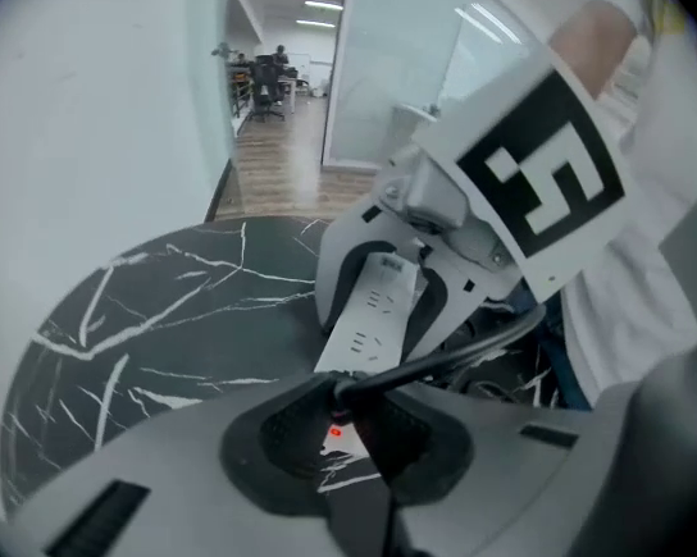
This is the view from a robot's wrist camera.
How far from the camera would you say point x=259, y=181 is? Round it.
1.5 metres
Estimate the camera's range to point x=260, y=178. Round it.
1.5 metres
How far is point x=294, y=176 from where the picture was taken? Round it.
1.7 metres
Does the camera see point x=419, y=188 from a shorter distance than point x=264, y=129? Answer yes or no.
yes
Which is nearer to us in this shot, point x=392, y=383 or point x=262, y=108?
point x=392, y=383
Q: distance between point x=262, y=108 and point x=419, y=188? Round it.
4.1 metres
